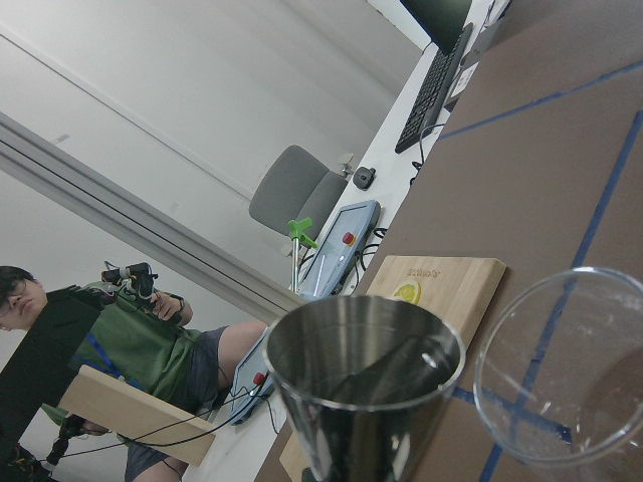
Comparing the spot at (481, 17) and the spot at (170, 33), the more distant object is the spot at (170, 33).
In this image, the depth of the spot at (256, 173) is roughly 8.7 feet.
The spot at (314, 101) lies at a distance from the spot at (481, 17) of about 5.4 feet.
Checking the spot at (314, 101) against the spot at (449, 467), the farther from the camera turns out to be the spot at (314, 101).
